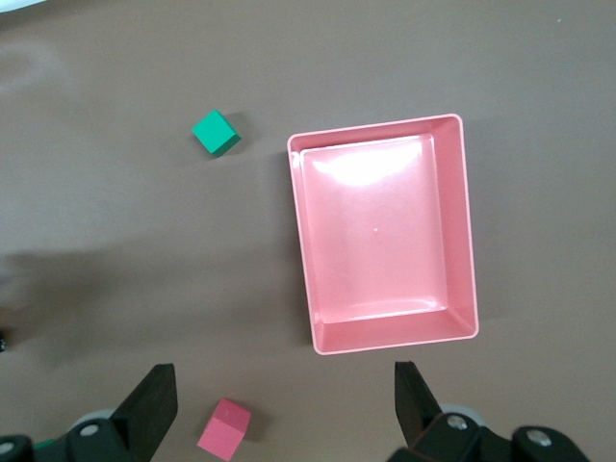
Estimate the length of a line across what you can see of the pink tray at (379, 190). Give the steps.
Physical size: about 32.4 cm
Edges: (373, 126), (401, 344)
Size in the image = sqrt((401 - 373)^2 + (344 - 126)^2) = 220 px
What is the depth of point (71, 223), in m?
0.640
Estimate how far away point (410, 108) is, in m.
0.600
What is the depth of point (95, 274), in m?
0.650
